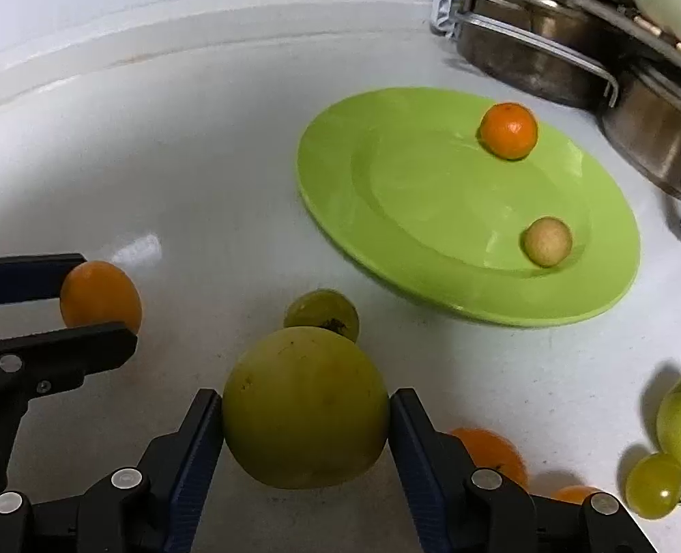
Query: Can you tell how far the spot at (434, 336) is from the camera? Answer in a sentence.
Result: Measured from the camera, the spot at (434, 336) is 183 millimetres away.
Query: Find the real distance, not the image one, between the small green tomato located at (322, 312) and the large yellow-green fruit located at (305, 407). Answer in a sentence.
Result: The actual distance between the small green tomato located at (322, 312) and the large yellow-green fruit located at (305, 407) is close to 63 millimetres.
Query: Where along the depth axis is the large yellow-green fruit located at (305, 407), counting from the camera? Answer in a sentence.
Result: From the look of it, the large yellow-green fruit located at (305, 407) is 97 millimetres from the camera.
Query: dist the spot at (212, 118) to the spot at (370, 159)? Answer in a sentence.
Result: Going straight from the spot at (212, 118) to the spot at (370, 159) covers 132 millimetres.
